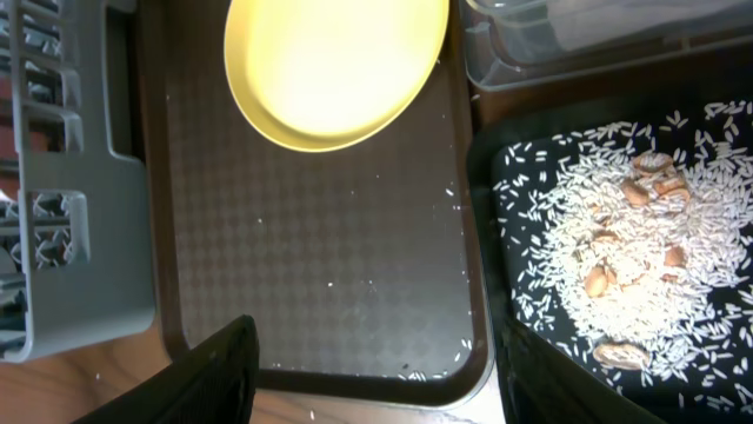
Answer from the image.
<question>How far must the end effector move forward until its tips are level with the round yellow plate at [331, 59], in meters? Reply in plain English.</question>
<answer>Moving straight along its axis, the tool tip reaches the level of the round yellow plate at [331, 59] after 0.245 m.</answer>
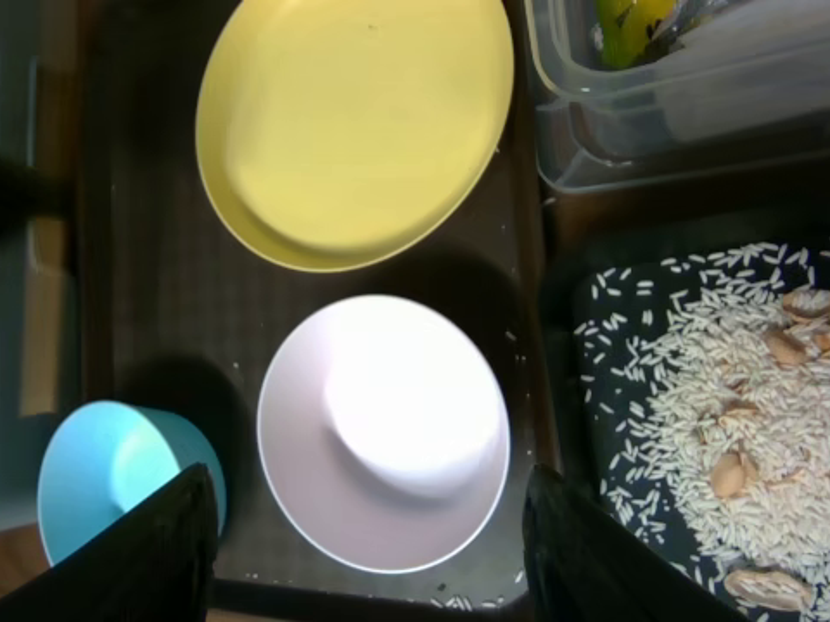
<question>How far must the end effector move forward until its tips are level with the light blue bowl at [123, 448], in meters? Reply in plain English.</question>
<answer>Moving straight along its axis, the tool tip reaches the level of the light blue bowl at [123, 448] after 0.218 m.</answer>
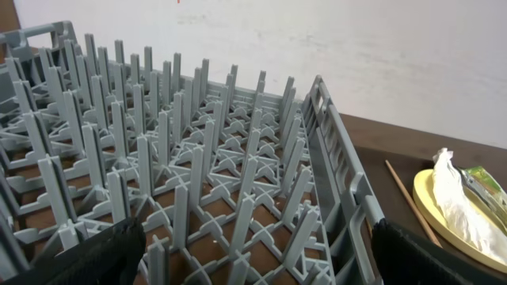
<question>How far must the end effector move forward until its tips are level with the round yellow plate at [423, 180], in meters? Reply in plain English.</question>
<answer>Moving straight along its axis, the tool tip reaches the level of the round yellow plate at [423, 180] after 0.274 m.</answer>
